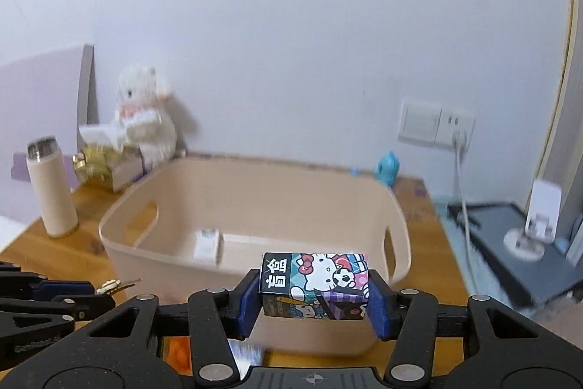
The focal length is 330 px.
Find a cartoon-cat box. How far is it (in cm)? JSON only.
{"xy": [300, 285], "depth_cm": 12.9}
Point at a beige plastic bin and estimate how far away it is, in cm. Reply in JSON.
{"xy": [281, 208], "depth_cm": 44.0}
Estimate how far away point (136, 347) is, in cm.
6.1
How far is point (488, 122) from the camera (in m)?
0.662
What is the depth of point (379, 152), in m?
0.726
